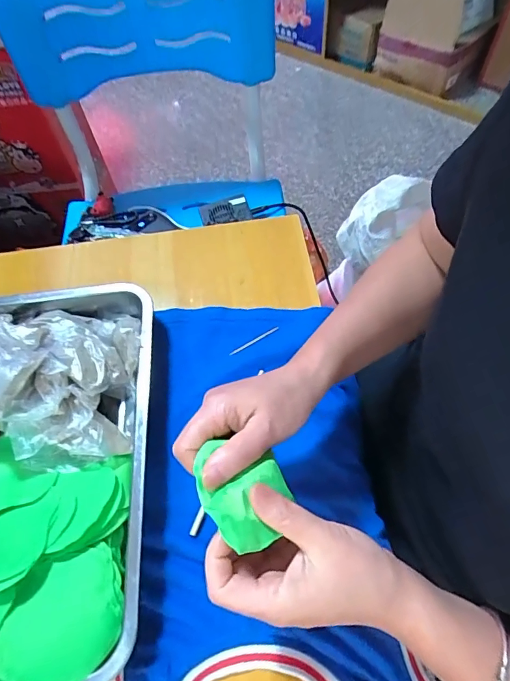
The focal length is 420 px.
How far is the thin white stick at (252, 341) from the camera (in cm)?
46.1
